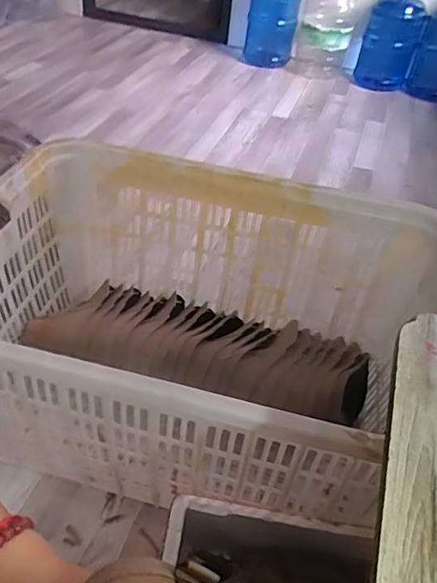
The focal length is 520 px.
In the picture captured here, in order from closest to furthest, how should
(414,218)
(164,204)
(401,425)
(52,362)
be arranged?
(401,425) < (52,362) < (414,218) < (164,204)

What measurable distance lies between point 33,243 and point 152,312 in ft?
0.946

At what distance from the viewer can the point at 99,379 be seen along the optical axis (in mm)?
616

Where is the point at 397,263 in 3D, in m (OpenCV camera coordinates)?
(0.360, -0.055, 1.071)

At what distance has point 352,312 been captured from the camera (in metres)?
1.170

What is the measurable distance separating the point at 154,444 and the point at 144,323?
0.404m

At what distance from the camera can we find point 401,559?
362 mm

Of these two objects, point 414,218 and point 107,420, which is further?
point 414,218

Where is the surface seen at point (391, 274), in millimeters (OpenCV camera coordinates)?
(355, -33, 1089)

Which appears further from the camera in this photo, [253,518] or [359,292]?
[359,292]

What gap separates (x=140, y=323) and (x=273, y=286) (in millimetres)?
326

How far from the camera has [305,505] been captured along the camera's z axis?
2.482ft

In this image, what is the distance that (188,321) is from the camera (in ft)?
3.699

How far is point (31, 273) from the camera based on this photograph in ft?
3.580

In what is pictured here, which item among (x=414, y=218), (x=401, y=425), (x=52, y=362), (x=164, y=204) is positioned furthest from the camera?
(x=164, y=204)

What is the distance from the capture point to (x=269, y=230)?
1.139 meters

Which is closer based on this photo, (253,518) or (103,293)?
(253,518)

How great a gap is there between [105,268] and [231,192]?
1.223 feet

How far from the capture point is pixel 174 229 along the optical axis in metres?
1.186

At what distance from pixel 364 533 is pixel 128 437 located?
0.375 metres

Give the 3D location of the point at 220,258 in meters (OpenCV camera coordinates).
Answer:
(0.002, -0.075, 1.204)

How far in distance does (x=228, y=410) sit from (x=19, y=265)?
63.9 centimetres

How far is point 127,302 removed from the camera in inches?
44.60
